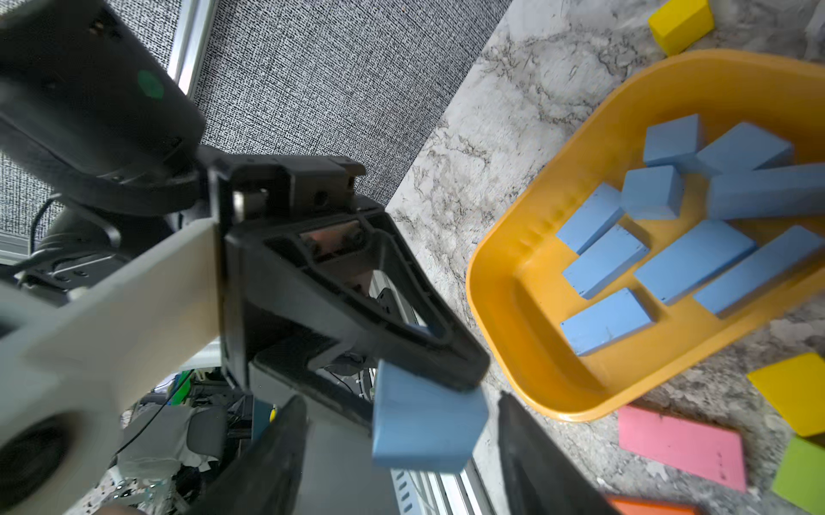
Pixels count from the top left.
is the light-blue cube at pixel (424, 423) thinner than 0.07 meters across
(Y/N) Y.
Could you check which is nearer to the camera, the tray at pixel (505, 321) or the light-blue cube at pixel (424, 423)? The light-blue cube.
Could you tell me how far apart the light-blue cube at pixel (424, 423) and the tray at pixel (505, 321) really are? Around 8.9 inches.
